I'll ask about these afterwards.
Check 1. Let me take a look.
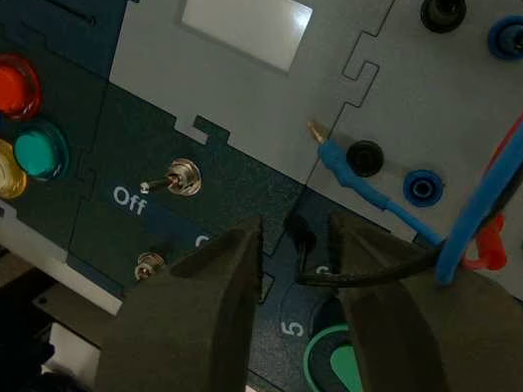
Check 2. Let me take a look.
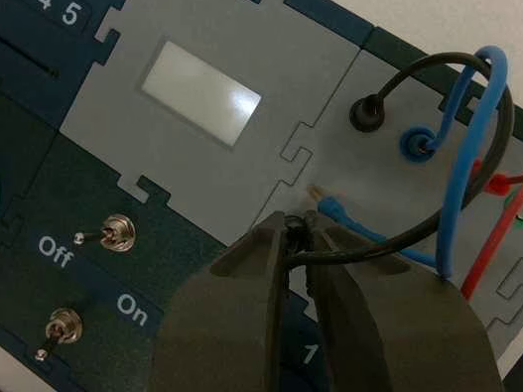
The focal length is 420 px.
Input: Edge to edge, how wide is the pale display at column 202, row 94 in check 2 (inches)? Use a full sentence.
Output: The physical width of the pale display at column 202, row 94 in check 2 comes out to 1.0 inches.
